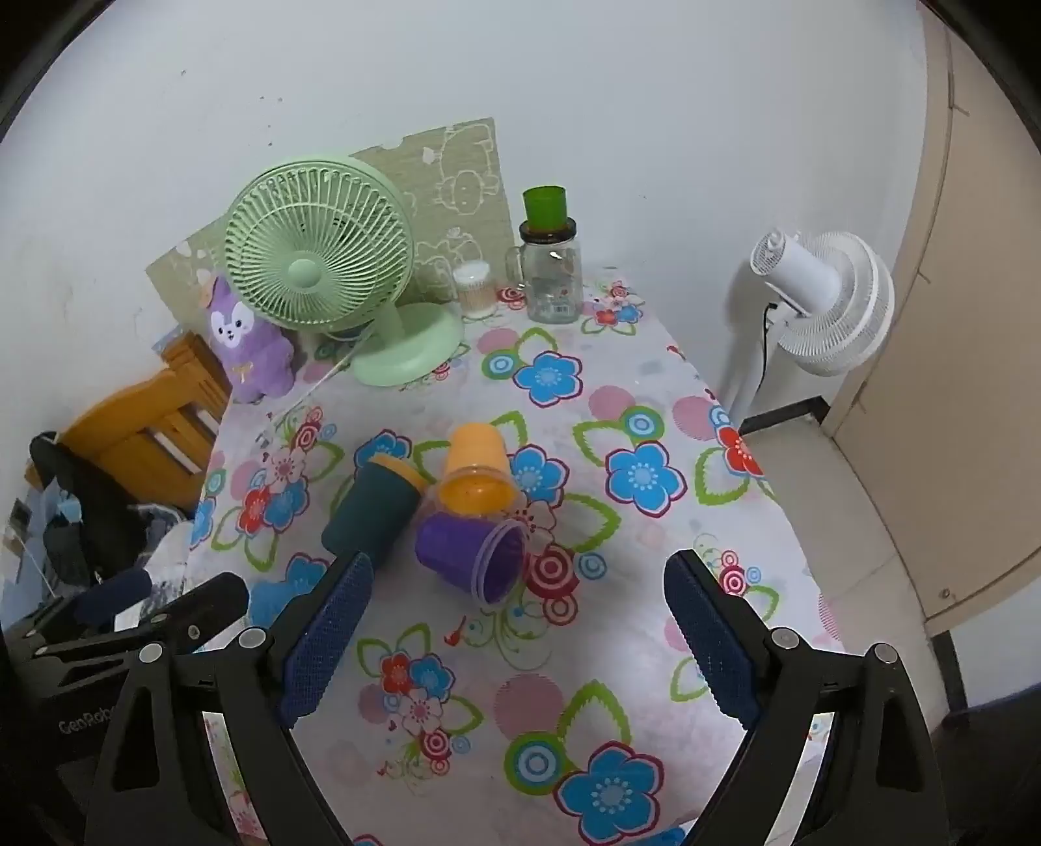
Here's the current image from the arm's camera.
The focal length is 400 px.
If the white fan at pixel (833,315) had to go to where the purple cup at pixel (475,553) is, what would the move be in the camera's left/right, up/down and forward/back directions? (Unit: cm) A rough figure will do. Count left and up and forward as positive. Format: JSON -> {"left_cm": 56, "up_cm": -30, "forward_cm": -20}
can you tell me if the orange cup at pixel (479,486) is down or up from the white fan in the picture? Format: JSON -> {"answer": "down"}
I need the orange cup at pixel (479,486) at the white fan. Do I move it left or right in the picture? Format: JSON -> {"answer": "right"}
